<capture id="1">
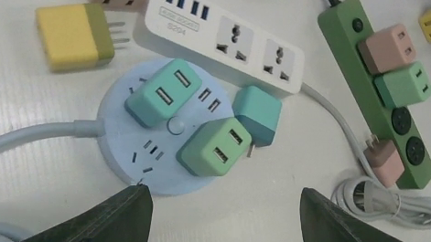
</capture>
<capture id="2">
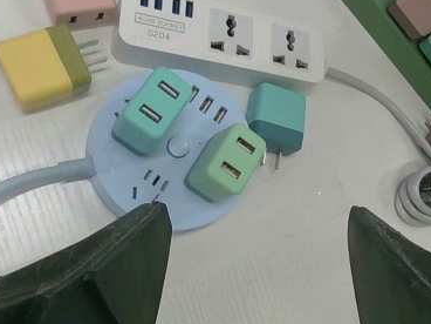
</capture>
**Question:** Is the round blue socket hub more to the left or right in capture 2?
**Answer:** left

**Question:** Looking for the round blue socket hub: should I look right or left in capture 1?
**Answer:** left

